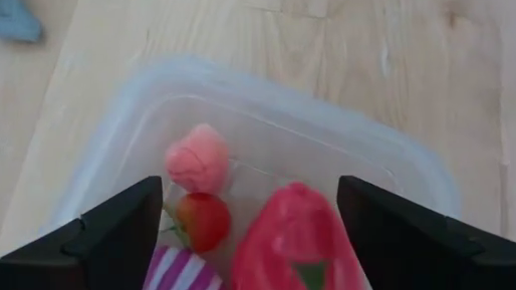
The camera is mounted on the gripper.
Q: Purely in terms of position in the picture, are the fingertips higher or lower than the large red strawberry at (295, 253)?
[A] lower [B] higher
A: [B]
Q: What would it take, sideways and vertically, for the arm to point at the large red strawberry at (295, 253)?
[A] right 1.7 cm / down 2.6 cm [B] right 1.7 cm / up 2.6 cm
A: [A]
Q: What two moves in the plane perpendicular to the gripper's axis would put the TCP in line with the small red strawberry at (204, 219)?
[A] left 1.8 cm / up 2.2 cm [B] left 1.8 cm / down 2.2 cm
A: [B]
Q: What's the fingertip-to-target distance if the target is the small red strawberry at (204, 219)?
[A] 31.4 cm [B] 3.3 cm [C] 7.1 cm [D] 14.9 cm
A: [B]
